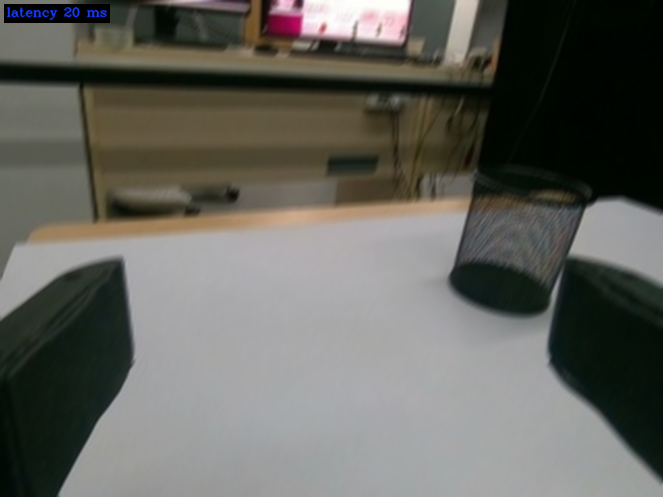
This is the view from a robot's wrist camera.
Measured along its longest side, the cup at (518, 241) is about 4.9 in.
